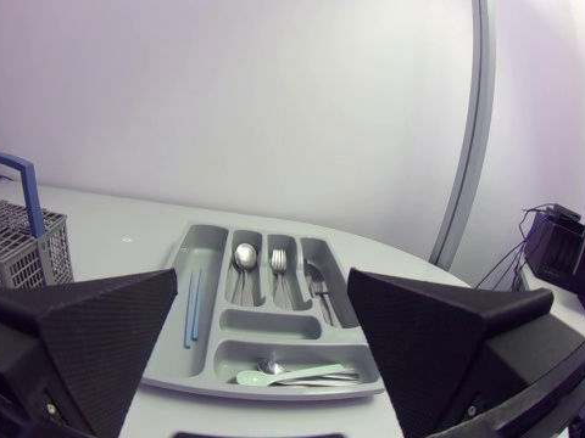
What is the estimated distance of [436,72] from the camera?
733mm

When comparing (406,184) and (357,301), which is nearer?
(357,301)

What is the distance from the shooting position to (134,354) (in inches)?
2.69

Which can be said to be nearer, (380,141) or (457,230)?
(457,230)

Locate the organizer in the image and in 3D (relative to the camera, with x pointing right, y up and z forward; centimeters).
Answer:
(206,243), at (-17.0, -5.1, 53.4)

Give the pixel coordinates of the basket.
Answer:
[3, 248]

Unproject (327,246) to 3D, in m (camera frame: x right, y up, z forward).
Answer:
(0.068, -0.054, 0.540)

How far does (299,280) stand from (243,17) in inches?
27.21

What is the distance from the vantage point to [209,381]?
0.227 metres

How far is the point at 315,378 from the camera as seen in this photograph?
0.940ft

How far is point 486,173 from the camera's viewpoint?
0.861m

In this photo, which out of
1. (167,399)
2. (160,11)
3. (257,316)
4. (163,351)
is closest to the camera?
(167,399)

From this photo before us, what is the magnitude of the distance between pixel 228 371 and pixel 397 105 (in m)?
0.815

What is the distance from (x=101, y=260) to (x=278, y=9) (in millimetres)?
767

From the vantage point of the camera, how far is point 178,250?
1.373 ft

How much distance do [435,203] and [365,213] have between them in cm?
28.2

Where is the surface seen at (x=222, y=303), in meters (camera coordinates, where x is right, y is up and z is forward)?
(-0.086, -0.107, 0.329)

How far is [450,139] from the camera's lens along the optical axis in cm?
82.0

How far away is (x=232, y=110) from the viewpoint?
0.706 metres
